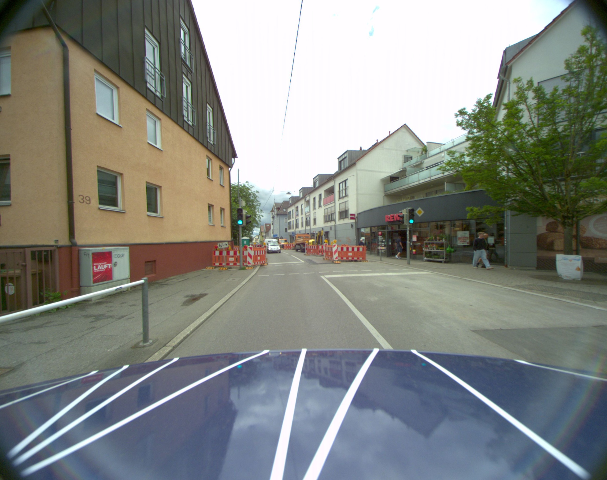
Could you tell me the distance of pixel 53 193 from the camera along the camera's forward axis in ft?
17.0

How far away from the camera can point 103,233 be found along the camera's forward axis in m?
6.31

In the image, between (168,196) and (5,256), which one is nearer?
(5,256)

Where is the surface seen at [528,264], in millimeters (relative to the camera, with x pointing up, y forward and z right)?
(-1108, 10745, 11298)

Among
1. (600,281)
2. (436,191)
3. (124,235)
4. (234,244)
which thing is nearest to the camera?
(124,235)

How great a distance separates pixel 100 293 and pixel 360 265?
12.5 meters

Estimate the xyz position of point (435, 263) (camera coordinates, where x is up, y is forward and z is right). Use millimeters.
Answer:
(-1430, 14790, 9087)

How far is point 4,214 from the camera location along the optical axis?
529 centimetres

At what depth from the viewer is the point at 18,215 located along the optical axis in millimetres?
5267

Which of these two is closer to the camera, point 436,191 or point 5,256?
point 5,256

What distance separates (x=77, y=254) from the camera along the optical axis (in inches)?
219

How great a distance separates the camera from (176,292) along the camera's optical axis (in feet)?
23.2

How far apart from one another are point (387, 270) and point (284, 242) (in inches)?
1447

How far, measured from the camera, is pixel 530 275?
966 cm

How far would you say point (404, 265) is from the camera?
13290mm

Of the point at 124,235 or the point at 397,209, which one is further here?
the point at 397,209

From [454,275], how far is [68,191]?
1347cm

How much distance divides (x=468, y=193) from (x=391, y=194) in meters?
12.0

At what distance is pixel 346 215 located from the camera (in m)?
27.6

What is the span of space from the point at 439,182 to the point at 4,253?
82.3 feet

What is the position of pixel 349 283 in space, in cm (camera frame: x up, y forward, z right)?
(-157, 812, 171)

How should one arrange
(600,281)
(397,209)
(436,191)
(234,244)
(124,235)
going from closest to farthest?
1. (124,235)
2. (600,281)
3. (397,209)
4. (234,244)
5. (436,191)

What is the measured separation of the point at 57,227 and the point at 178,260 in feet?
14.7
